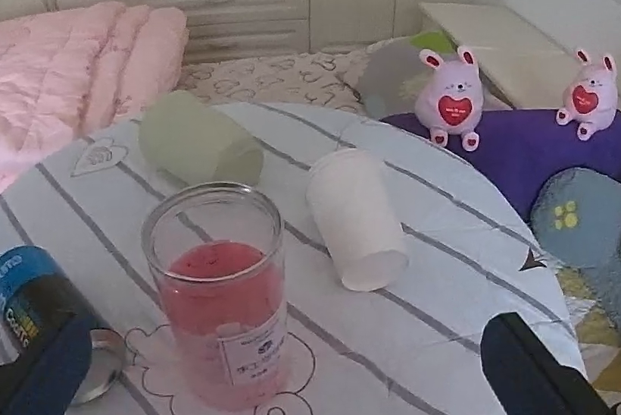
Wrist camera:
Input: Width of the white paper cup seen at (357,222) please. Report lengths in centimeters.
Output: 6.0 centimeters
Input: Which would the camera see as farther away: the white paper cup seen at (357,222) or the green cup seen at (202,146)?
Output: The green cup
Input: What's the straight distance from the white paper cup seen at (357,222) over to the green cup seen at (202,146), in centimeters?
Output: 15.8 centimeters
